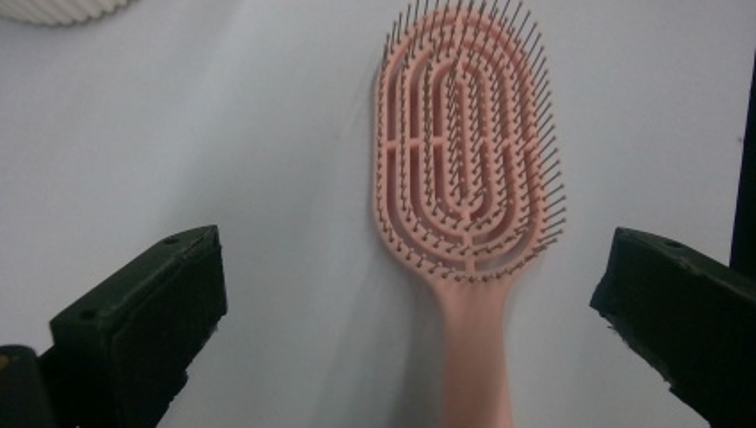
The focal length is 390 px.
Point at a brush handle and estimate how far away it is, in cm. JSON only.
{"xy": [476, 387], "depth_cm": 12.7}
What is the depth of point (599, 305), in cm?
8.9
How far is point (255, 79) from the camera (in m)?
0.187
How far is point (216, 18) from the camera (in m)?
0.196
